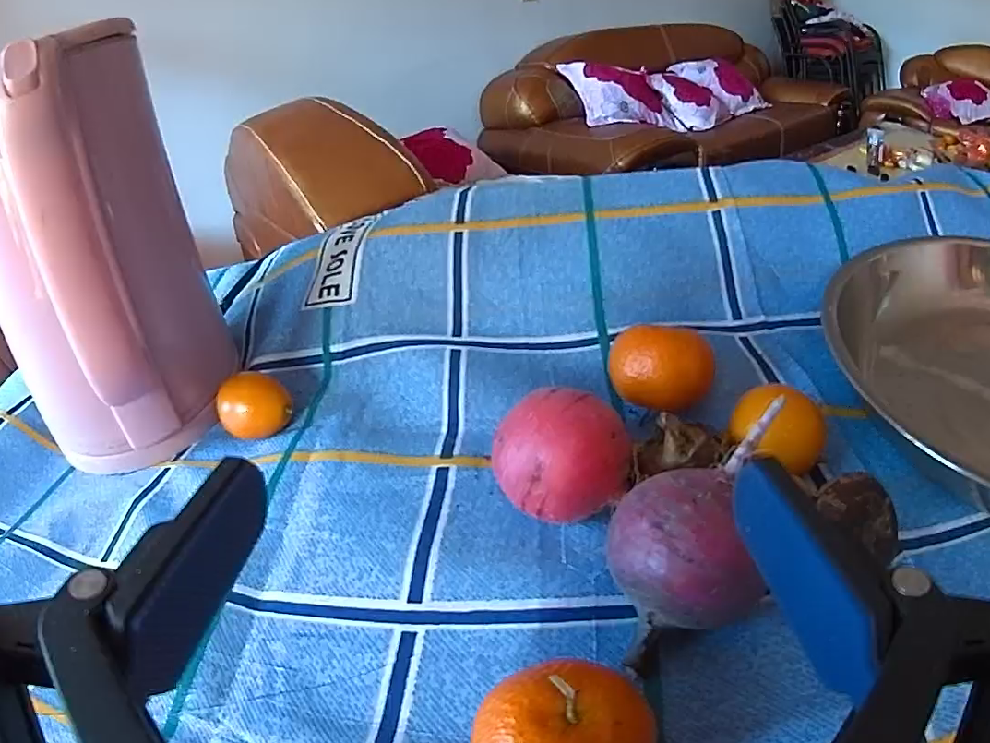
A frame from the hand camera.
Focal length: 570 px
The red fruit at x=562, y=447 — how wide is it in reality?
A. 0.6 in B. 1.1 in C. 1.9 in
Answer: C
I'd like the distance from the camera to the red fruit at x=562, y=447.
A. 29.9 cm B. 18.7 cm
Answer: B
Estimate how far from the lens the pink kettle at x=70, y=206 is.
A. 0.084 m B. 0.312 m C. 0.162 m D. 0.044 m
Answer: C
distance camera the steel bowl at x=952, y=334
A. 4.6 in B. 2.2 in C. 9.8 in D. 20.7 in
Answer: C
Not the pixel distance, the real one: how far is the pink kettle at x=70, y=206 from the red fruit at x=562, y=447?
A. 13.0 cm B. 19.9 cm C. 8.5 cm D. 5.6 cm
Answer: B
